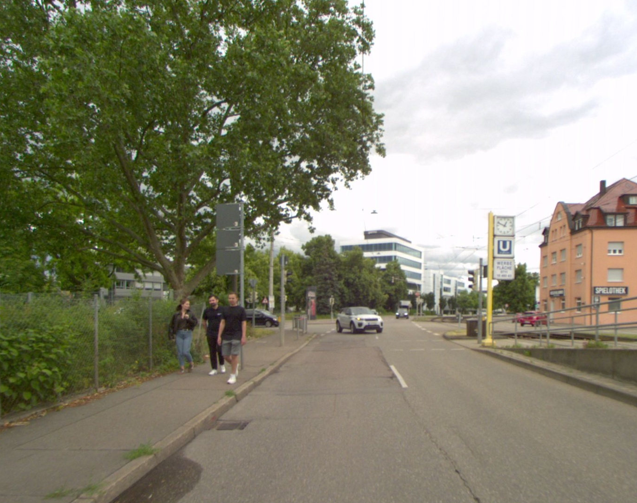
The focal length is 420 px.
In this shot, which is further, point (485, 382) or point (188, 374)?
point (188, 374)

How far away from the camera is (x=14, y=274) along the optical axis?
633 inches

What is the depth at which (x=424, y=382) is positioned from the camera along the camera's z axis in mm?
8435

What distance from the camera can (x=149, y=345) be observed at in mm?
9330

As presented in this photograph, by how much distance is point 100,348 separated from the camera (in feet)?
24.6

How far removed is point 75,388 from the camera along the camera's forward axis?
689cm

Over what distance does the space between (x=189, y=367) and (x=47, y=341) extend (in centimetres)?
355

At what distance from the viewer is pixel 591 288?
48.0 m

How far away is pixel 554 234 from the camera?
59.0 m

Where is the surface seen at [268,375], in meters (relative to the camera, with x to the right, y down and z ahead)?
(-1.15, 2.99, 10.02)

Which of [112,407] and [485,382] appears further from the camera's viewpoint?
[485,382]

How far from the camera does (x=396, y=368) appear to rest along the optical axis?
10407 millimetres

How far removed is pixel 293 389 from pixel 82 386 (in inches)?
151

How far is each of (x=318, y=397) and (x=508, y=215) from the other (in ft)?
34.6

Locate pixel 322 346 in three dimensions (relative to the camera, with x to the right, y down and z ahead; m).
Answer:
(0.26, 4.10, 17.92)

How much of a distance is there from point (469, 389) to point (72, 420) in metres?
6.47

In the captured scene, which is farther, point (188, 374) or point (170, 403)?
point (188, 374)

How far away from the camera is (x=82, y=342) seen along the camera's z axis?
7140mm

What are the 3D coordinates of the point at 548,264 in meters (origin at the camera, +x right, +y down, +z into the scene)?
(34.47, 1.92, 61.14)

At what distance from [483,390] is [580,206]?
5843cm

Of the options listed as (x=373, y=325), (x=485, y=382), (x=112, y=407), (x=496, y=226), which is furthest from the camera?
(x=373, y=325)

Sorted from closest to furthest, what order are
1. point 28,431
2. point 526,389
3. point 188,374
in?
point 28,431 < point 526,389 < point 188,374

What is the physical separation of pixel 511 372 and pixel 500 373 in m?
0.26
